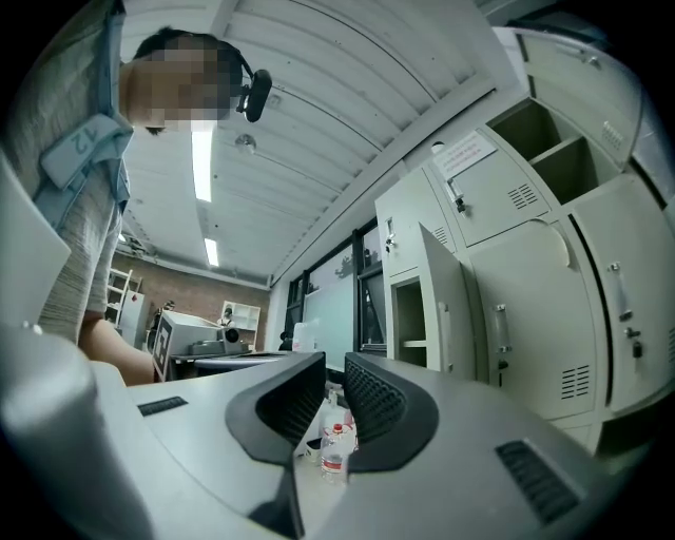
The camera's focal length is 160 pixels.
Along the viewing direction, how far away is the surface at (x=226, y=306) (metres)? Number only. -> 3.372
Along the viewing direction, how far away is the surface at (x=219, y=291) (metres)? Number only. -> 3.434
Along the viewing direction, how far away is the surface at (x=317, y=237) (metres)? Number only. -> 2.349
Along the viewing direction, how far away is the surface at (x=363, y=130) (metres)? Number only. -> 1.168
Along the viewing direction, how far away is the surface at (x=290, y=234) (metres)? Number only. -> 2.592
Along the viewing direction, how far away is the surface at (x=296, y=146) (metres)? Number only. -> 1.300
